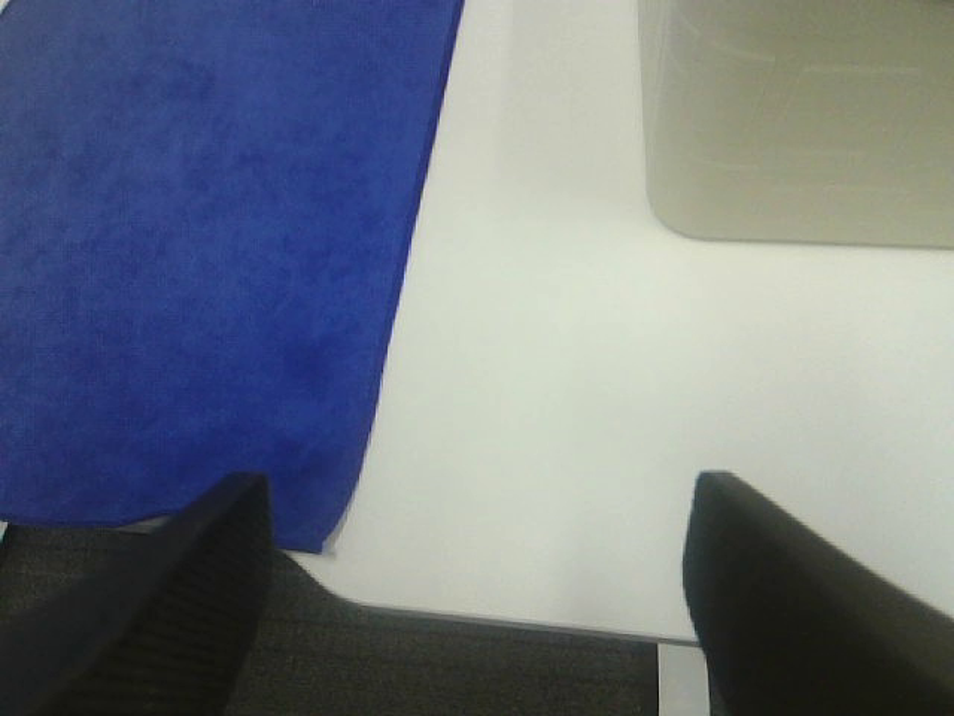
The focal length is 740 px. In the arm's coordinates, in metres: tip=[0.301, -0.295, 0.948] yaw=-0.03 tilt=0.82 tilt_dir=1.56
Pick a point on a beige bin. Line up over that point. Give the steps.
Beige bin: at (799, 115)
Spot straight below the gripper: (472, 632)
Offset right in the image: about 0.140 m
Offset up in the image: about 0.201 m
Image right, in the arm's axes = (cos(yaw), sin(yaw)) = (cos(-0.03), sin(-0.03)) = (1.000, -0.030)
Image up, in the arm's axes = (-sin(yaw), cos(yaw)) = (0.030, 1.000)
Move = offset right * image right + offset up * image up = 0.140 * (1.000, -0.030) + 0.201 * (0.030, 1.000) = (0.146, 0.197) m
New position = tip + move = (0.301, -0.295) + (0.146, 0.197) = (0.447, -0.098) m
Length of the move = sqrt(0.146^2 + 0.197^2) = 0.245 m
Lined up before moving (within 0.02 m)? 0.245 >= 0.02, so no
